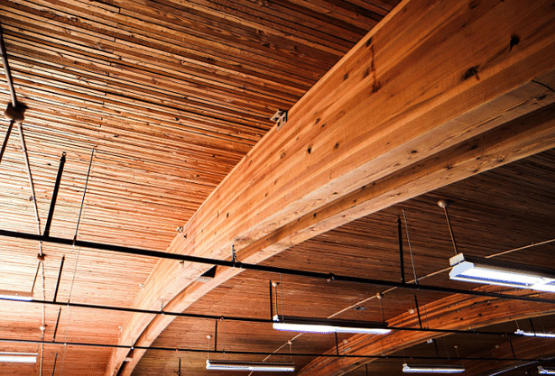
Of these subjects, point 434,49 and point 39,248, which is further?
point 39,248

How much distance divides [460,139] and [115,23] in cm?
279

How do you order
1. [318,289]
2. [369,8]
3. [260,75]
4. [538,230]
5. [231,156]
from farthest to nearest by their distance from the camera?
[318,289], [538,230], [231,156], [260,75], [369,8]

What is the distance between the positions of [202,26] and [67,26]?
1110 mm

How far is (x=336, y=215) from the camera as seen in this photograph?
3.91 m

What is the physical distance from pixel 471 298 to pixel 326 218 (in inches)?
282

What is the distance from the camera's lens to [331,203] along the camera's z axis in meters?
3.99

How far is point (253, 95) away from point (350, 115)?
129 centimetres

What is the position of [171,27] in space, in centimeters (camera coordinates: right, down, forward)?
(-87, -133, 341)

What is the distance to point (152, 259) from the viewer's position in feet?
26.0

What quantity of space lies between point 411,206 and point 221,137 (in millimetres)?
2831

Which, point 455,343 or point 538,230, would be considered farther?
point 455,343

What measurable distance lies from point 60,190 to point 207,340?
7.78 meters

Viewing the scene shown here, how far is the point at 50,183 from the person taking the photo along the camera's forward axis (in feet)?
18.6

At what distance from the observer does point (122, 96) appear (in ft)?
13.6

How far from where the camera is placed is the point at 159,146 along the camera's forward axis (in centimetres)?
490

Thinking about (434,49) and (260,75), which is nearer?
(434,49)

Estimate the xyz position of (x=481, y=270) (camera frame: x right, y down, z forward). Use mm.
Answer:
(2132, 859, 4320)

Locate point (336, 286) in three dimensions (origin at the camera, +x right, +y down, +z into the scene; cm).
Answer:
(125, 210, 880)

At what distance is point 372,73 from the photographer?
310 centimetres

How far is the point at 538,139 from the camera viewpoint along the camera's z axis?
268 centimetres

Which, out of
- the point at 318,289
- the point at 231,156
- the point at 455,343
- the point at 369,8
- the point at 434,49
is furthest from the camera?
the point at 455,343

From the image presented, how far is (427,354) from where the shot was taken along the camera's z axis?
15.3 meters
